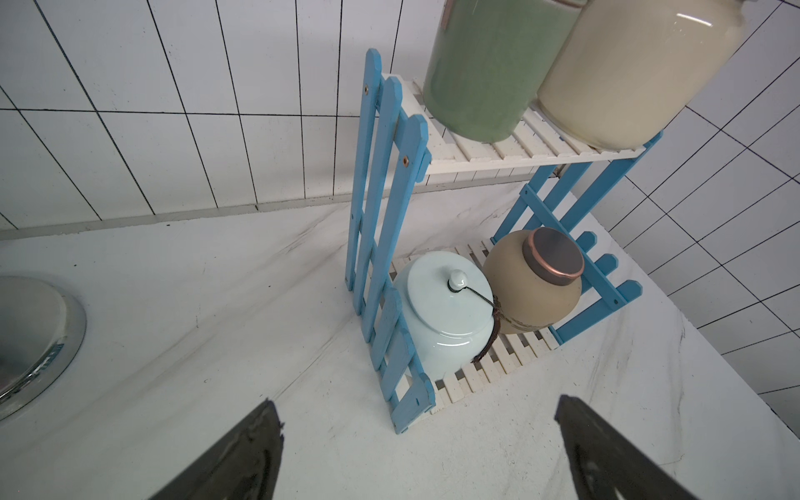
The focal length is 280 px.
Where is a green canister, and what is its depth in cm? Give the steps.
Pixel: (498, 42)
Edges: (440, 23), (544, 79)
Size in pixels = sqrt((544 - 440)**2 + (79 - 23)**2) = 118 px
Actual size ~ 7.3 cm
Distance from the camera = focal length * actual size / size in pixels = 280 * 7.3 / 118 = 17.3 cm
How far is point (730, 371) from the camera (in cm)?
53.9
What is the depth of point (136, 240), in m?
0.366
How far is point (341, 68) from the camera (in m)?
0.379
